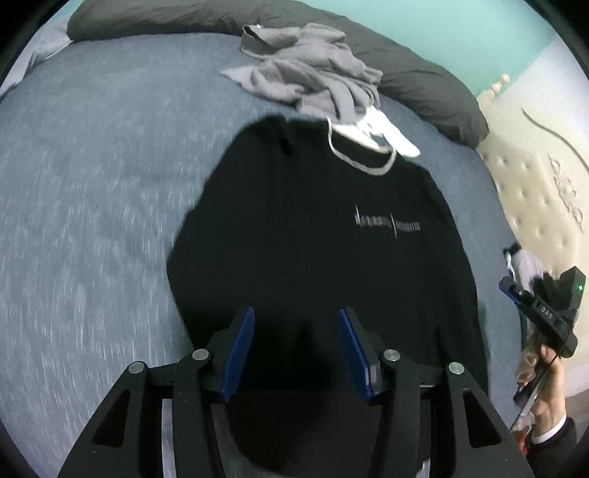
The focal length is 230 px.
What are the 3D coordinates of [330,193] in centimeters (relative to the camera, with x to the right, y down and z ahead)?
(4.5, -7.0, 28.4)

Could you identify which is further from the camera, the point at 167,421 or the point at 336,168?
the point at 336,168

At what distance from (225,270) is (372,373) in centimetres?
14.6

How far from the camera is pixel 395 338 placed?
0.763ft

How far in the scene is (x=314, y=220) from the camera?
0.824 feet

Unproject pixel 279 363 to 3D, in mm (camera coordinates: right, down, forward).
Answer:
(-14, 96, 171)

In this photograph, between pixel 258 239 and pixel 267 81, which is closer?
pixel 258 239

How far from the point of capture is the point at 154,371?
0.065 m

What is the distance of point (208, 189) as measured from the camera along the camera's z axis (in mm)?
200

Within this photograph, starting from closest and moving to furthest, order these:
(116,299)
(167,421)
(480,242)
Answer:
(167,421)
(116,299)
(480,242)

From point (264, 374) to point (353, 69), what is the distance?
649 mm

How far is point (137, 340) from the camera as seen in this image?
5.64 inches

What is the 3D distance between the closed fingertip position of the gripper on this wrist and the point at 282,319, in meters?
0.064

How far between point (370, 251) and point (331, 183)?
10.5 centimetres

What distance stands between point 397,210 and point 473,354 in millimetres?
266

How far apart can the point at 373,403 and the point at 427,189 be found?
0.417 m

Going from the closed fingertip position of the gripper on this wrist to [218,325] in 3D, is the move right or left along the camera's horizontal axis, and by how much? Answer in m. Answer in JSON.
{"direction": "left", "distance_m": 0.062}

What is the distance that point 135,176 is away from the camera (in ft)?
0.648

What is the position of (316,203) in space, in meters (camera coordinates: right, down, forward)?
(0.025, -0.053, 0.265)

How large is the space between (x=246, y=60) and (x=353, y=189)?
44.4cm

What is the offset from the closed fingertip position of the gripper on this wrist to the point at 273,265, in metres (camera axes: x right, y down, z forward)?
(-0.020, -0.019, 0.074)

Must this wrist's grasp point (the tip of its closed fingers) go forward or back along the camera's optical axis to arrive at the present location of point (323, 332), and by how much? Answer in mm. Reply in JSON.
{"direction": "forward", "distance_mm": 66}

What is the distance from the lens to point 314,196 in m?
0.267

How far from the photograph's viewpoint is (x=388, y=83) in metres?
0.602

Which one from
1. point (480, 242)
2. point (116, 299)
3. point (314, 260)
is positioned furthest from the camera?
point (480, 242)

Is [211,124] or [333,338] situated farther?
[211,124]

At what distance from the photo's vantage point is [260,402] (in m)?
0.148
